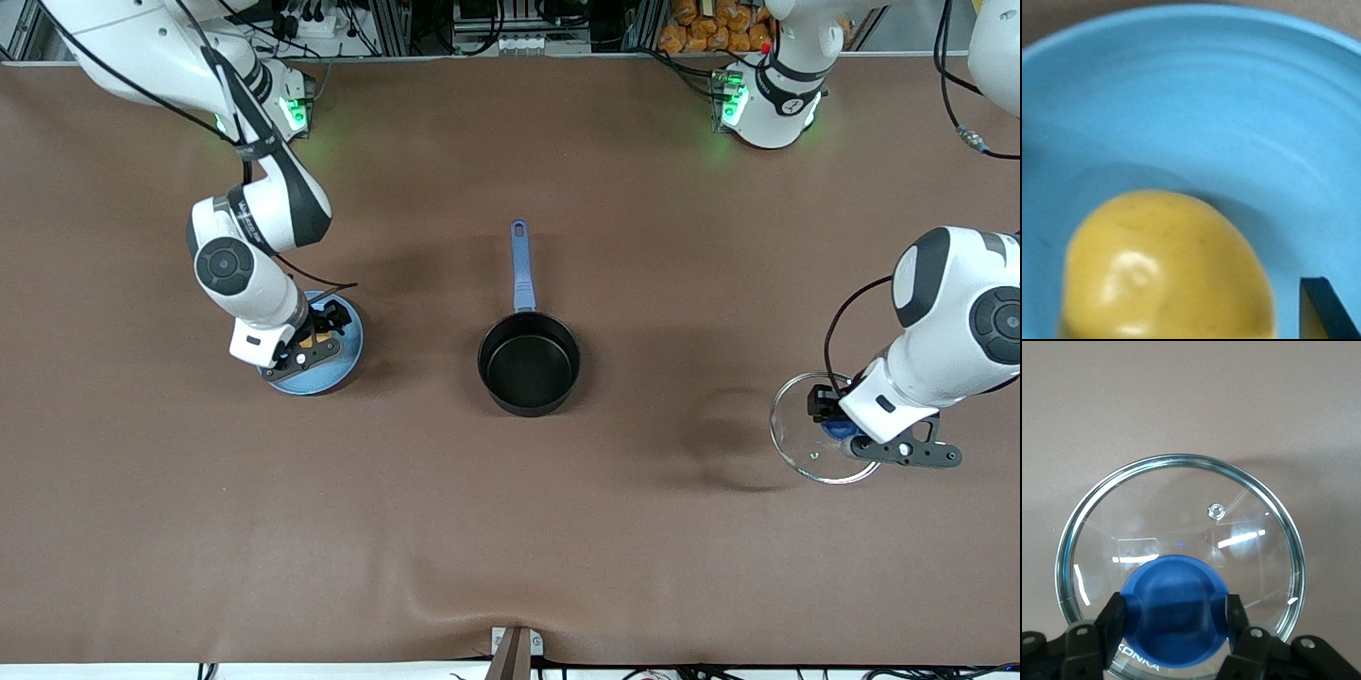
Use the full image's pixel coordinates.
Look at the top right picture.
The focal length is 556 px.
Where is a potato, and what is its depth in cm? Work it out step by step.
Position in the image: (1161, 313)
Edge pixels: (1061, 320), (1274, 320)
Size in the image = 1274 - 1061 = 213 px
Actual size: about 5.7 cm
Depth = focal length * actual size / size in the image = 556 * 5.7 / 213 = 14.9 cm
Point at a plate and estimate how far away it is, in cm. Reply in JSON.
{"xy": [1333, 152], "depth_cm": 17.5}
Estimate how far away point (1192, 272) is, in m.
0.145
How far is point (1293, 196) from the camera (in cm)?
17.9
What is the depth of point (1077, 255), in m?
0.152
